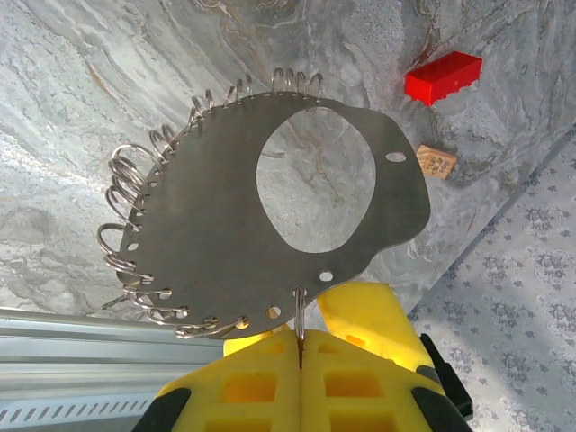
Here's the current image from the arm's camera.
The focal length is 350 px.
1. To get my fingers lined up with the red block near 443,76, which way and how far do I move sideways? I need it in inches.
right: 5.0
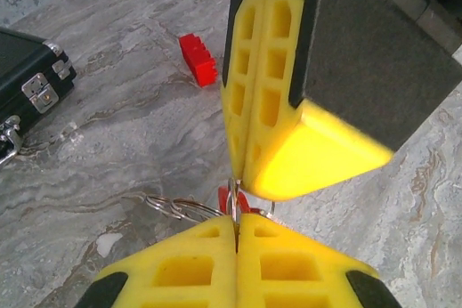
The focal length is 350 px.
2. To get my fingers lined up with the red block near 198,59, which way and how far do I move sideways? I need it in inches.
left: 1.5
